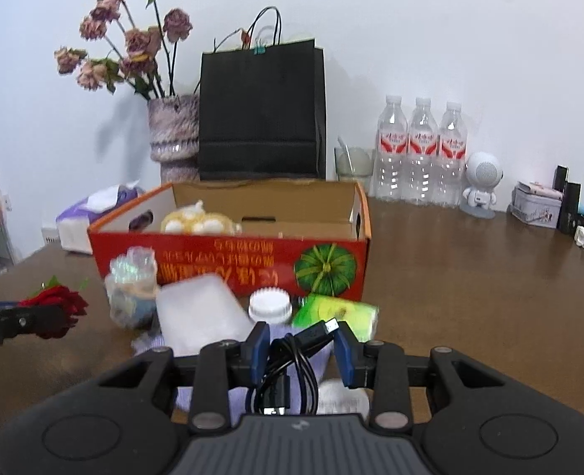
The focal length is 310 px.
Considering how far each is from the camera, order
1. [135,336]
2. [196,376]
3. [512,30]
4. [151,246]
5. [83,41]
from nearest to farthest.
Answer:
[196,376] < [135,336] < [151,246] < [512,30] < [83,41]

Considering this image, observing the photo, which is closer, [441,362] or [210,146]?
[441,362]

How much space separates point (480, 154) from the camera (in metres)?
0.542

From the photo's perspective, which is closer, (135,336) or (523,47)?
(135,336)

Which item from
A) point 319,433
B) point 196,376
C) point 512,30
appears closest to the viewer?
point 319,433

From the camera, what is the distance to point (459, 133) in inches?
21.27

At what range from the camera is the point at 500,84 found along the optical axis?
508 millimetres

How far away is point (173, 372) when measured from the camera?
0.272 ft

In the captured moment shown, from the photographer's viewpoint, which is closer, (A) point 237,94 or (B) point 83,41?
(A) point 237,94

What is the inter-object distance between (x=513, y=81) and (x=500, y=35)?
0.361ft

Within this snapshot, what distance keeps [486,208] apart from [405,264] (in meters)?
0.344

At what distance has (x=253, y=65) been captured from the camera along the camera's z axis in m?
0.554

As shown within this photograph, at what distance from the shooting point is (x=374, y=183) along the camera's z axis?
640 mm

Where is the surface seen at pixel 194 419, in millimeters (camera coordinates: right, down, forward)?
(-21, 37, 54)

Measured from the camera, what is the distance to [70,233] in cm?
42.6

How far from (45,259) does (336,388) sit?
0.523 metres

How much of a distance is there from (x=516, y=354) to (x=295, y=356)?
0.229 m

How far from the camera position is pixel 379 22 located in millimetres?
534

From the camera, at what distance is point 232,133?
60.7 centimetres

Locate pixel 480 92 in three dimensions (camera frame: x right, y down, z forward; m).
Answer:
(0.403, -0.320, 0.532)

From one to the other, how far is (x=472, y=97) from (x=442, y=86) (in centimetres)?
6.9

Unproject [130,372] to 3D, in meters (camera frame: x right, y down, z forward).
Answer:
(-0.046, 0.038, 0.074)

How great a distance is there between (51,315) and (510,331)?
38.3 centimetres
